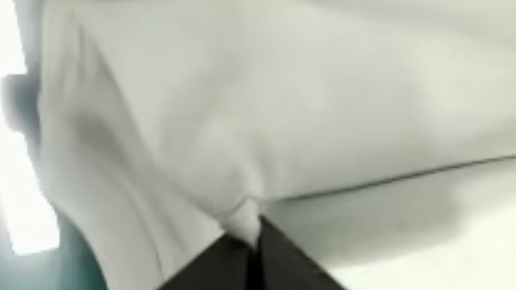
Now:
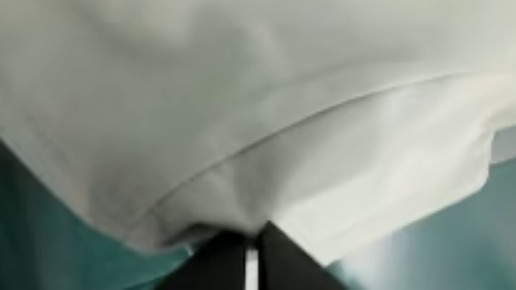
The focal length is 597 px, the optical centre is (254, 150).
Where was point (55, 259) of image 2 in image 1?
out of view
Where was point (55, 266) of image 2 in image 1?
out of view
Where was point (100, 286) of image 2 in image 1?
out of view
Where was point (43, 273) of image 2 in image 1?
out of view
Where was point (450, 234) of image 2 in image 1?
out of view
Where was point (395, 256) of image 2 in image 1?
out of view
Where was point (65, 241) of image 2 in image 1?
out of view
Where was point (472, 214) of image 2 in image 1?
out of view
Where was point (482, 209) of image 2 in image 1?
out of view
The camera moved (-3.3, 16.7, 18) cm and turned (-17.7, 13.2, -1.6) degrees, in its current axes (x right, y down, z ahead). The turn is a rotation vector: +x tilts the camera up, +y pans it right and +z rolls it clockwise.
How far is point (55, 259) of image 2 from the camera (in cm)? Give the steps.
Same point in image 1: out of view, so can't triangulate
Estimated depth ≈ 25.9 cm
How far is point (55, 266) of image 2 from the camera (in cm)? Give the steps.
Same point in image 1: out of view, so can't triangulate
Estimated depth ≈ 26.1 cm
